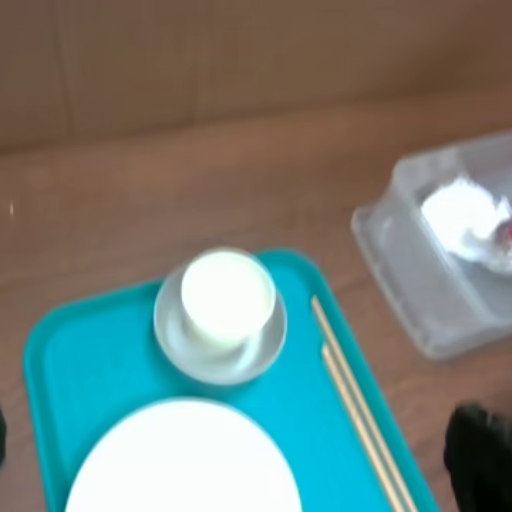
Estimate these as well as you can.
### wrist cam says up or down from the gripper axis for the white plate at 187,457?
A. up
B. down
B. down

